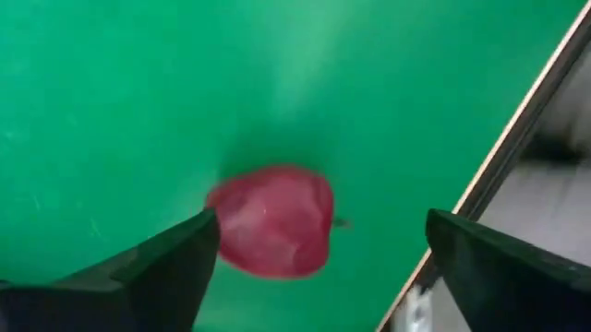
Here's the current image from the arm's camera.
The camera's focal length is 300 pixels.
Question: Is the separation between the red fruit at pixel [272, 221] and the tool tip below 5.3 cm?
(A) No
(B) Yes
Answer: (B) Yes

